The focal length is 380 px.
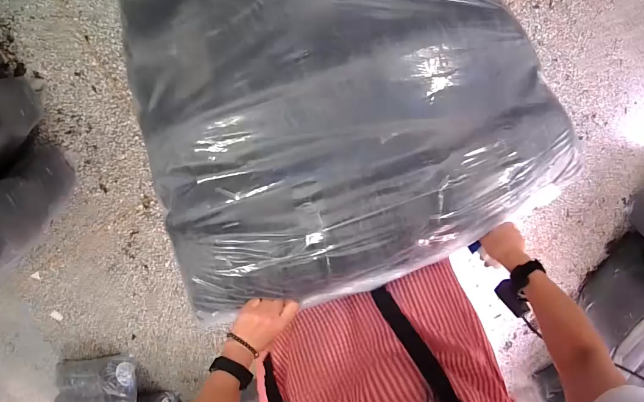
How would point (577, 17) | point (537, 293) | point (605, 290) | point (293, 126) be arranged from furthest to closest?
1. point (605, 290)
2. point (577, 17)
3. point (293, 126)
4. point (537, 293)

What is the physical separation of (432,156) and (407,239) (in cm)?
12.9

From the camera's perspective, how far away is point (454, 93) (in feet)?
1.806

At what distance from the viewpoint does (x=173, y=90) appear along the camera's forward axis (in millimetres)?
574

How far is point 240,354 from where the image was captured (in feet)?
1.726

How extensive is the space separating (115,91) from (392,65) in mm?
792

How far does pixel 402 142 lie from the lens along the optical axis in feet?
1.788

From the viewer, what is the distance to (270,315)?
557mm

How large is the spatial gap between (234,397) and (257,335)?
4.51 inches

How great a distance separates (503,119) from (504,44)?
14.6 cm

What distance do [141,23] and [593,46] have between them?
1.482 metres

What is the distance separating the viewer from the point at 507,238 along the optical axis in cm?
55.9

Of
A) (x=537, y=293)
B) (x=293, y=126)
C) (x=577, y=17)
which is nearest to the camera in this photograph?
(x=537, y=293)

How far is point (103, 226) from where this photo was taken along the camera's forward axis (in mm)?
1125

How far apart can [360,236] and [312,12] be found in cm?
36.4

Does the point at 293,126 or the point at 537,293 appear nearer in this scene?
the point at 537,293

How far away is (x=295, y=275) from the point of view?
56.2 cm

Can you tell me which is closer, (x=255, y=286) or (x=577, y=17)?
(x=255, y=286)

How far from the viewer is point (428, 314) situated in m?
0.594

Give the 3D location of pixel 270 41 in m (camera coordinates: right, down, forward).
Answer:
(-0.081, -0.254, 0.557)

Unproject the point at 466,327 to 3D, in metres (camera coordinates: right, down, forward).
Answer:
(0.246, 0.217, 0.579)

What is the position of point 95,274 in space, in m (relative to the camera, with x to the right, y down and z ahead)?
(-0.850, 0.302, 1.218)

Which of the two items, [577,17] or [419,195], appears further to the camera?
[577,17]
